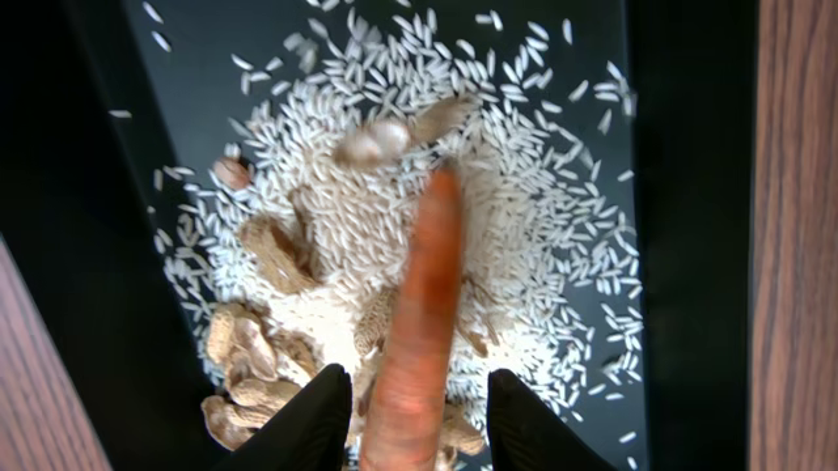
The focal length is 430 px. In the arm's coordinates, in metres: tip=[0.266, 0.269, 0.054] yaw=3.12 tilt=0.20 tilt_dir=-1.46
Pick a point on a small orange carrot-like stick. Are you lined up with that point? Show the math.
Small orange carrot-like stick: pixel (400, 444)
Where the gripper would land: (420, 317)
Offset right in the image ≈ -0.005 m
Offset up in the image ≈ -0.035 m
Image right, in the arm's axes = (cos(yaw), sin(yaw)) = (cos(3.12), sin(3.12)) = (-1.000, 0.022)
Image up, in the arm's axes = (-sin(yaw), cos(yaw)) = (-0.022, -1.000)
Move = offset right × image right + offset up × image up = -0.005 × (-1.000, 0.022) + (-0.035) × (-0.022, -1.000) = (0.006, 0.035) m
Goal = tip + move = (0.266, 0.269) + (0.006, 0.035) = (0.272, 0.304) m
Length of the move = √(0.006² + 0.035²) = 0.036 m
Lined up (within 0.02 m)? 0.036 ≥ 0.02, so no
